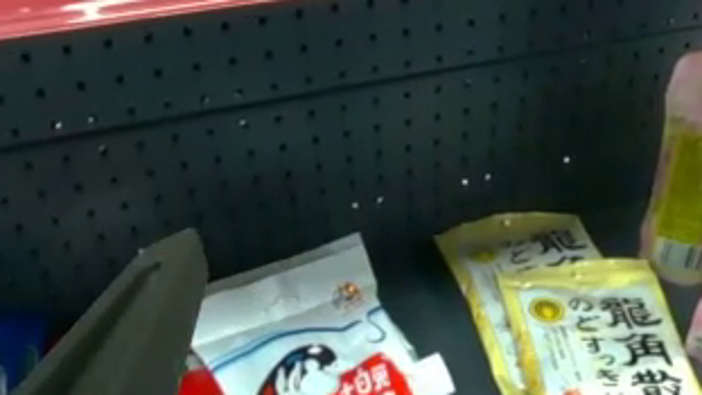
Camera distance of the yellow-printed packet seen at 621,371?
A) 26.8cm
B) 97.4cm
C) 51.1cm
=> C)
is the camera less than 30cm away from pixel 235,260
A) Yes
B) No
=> B)
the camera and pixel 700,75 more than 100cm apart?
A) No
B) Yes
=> A)
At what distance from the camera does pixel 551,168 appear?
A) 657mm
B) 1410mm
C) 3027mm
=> A)
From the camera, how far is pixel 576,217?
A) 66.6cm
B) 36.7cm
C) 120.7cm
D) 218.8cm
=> A)
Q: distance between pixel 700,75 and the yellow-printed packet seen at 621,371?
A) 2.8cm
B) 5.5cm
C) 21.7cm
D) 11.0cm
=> C)
